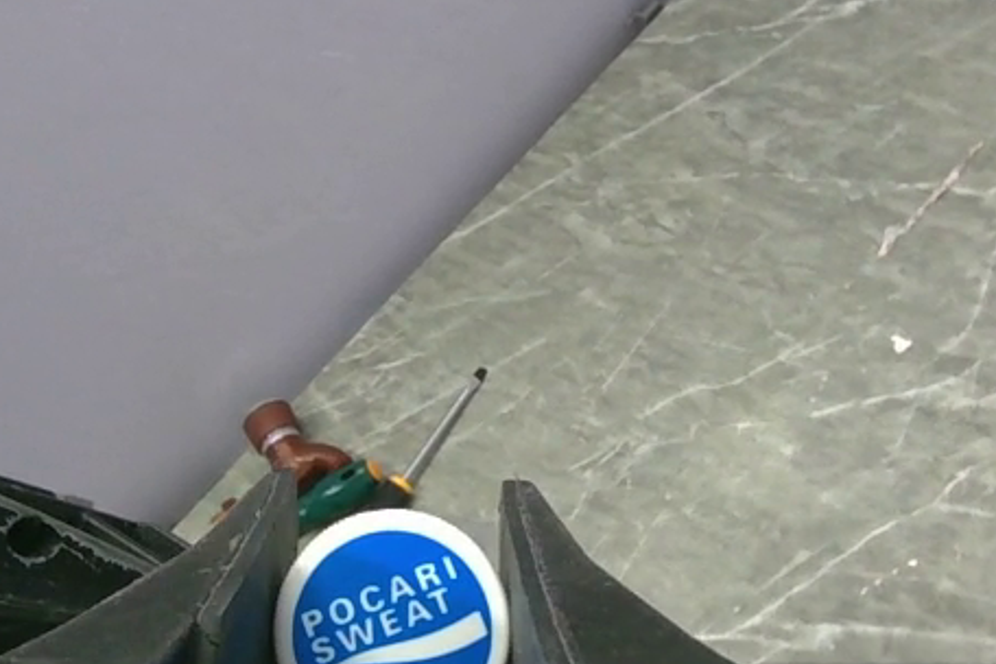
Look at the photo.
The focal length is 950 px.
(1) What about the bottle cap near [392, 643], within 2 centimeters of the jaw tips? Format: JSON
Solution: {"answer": false}
